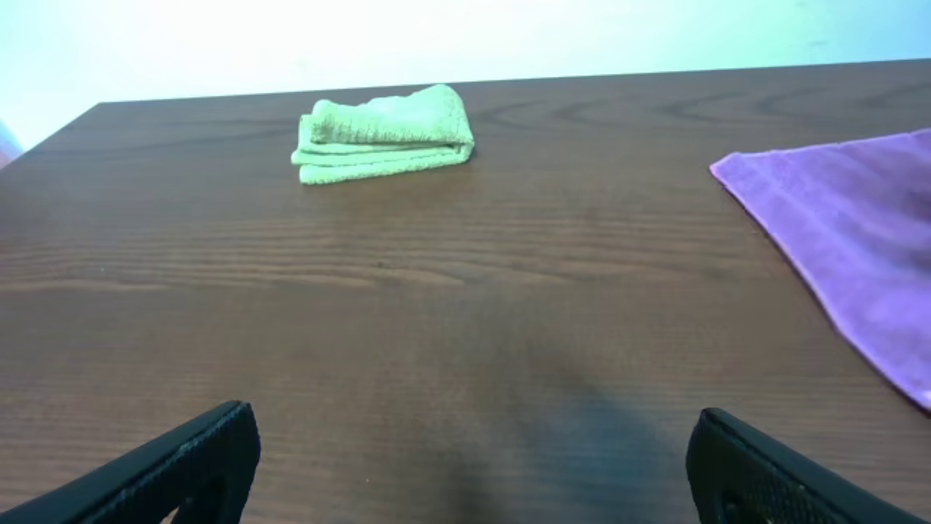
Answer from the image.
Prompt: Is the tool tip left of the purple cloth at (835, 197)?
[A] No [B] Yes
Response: [B] Yes

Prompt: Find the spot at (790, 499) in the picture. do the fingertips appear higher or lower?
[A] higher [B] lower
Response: [A] higher

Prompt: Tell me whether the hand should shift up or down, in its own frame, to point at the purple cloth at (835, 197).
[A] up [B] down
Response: [B] down

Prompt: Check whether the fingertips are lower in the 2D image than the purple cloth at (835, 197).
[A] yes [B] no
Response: [A] yes

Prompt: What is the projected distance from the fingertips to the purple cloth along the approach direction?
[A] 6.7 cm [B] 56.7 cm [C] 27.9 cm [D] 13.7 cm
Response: [C] 27.9 cm

